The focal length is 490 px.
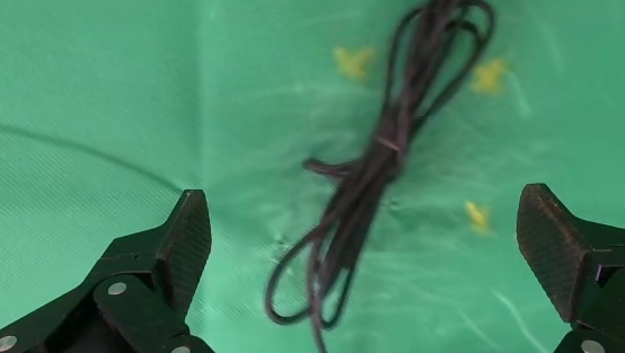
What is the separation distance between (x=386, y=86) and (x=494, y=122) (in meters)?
0.049

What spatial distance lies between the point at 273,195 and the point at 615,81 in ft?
0.498

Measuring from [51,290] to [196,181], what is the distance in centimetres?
7.5

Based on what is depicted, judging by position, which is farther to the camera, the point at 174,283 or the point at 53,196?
the point at 53,196

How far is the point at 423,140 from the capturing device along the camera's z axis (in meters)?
0.201

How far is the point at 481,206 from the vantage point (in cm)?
20.9

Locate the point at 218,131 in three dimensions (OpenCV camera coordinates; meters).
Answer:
(-0.037, -0.018, 0.195)

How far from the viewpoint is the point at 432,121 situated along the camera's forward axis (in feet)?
0.654

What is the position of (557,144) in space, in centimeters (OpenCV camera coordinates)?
(10.5, -1.4, 20.6)

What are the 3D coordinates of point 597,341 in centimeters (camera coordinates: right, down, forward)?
(4.8, 2.8, 8.0)

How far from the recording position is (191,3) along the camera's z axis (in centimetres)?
18.4

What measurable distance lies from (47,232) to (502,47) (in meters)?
0.196

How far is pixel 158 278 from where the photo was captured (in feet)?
0.364

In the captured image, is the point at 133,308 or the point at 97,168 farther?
the point at 97,168

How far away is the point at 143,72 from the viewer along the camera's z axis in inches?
7.40

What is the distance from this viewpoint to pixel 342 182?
19.6 centimetres

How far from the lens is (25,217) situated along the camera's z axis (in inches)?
7.72

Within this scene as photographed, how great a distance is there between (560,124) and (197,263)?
159 mm

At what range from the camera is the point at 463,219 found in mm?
210

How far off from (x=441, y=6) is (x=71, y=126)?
0.147 metres

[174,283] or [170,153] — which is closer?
[174,283]
